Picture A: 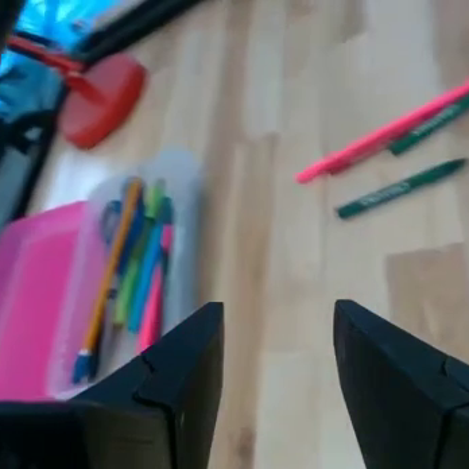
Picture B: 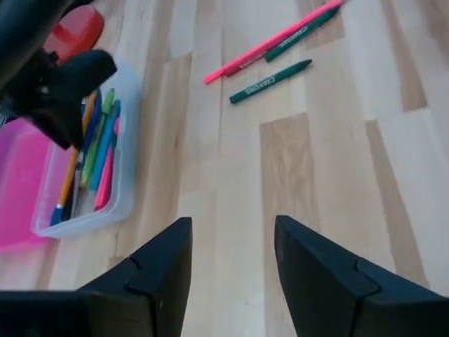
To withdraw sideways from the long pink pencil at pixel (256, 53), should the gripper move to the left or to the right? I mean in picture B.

left

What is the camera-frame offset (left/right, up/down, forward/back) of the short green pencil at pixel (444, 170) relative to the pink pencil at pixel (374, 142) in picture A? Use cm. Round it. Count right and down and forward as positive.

(3, 3, -4)

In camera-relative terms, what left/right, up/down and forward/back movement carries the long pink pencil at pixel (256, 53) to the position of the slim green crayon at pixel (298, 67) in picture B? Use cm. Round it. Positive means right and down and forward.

(3, 3, -4)

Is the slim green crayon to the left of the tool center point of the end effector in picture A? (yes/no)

no

